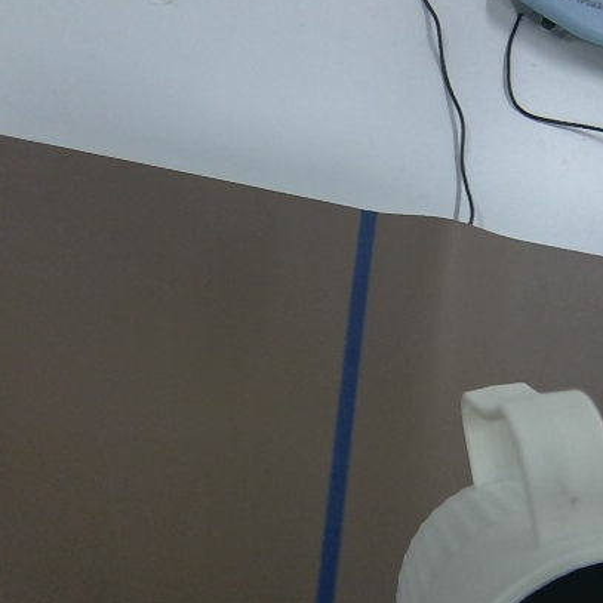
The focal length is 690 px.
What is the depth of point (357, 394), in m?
0.416
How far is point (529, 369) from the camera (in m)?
0.440
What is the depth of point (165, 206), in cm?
42.0
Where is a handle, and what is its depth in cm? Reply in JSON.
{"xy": [540, 440], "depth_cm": 13.8}
